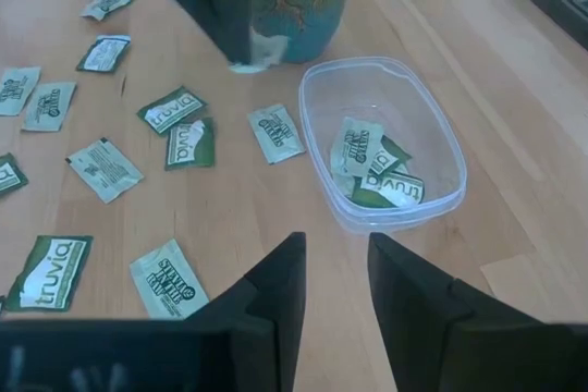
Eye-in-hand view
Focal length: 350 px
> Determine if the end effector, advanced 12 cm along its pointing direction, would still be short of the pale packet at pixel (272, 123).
Yes.
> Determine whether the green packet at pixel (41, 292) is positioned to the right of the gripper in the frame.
No.
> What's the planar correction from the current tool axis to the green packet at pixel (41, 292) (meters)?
The gripper should go 0.179 m left and 0.080 m down.
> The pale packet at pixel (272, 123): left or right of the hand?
Pretty sure it's left.
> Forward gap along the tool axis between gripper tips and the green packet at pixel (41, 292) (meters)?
0.091 m more.
